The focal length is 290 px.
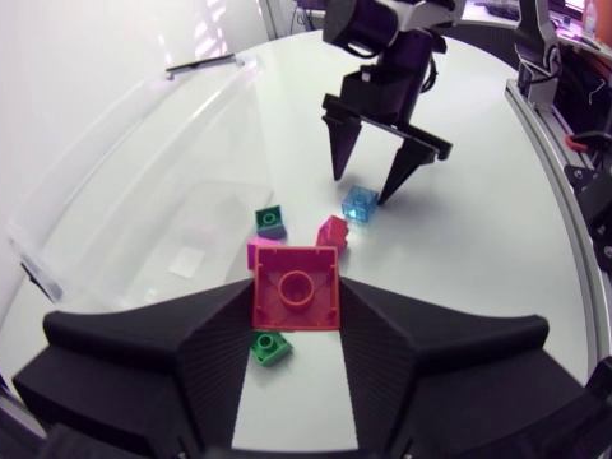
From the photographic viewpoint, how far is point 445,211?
313 millimetres

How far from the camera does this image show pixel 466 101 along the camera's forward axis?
44.6cm

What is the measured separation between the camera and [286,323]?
106 millimetres

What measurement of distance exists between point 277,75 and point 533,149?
58.4 cm

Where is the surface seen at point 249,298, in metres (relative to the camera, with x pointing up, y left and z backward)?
(-0.025, 0.020, -0.098)

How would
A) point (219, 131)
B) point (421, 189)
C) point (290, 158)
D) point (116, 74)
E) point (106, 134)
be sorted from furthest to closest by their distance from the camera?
point (116, 74) → point (290, 158) → point (421, 189) → point (106, 134) → point (219, 131)

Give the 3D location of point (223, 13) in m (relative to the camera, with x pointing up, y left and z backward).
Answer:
(0.871, 0.329, -0.897)

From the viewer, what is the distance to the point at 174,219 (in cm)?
20.3

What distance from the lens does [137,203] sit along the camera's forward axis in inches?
6.11

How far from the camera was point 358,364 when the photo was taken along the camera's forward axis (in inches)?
3.13

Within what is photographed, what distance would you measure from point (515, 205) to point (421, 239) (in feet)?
0.47

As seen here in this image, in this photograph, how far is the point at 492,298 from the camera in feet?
0.78

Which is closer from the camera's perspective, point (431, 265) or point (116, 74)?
point (431, 265)

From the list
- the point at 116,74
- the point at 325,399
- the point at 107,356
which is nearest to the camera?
the point at 107,356

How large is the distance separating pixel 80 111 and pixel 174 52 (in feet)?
1.28

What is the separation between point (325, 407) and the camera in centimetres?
21.2

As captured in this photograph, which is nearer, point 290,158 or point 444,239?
point 444,239

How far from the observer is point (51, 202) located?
214 millimetres

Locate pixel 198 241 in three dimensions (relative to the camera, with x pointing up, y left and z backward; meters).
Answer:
(-0.012, 0.096, -0.245)

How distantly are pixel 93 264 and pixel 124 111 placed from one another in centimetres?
24.7

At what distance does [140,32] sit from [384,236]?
2.679ft

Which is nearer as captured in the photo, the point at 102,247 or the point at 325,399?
the point at 102,247

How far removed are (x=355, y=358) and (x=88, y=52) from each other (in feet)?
2.53
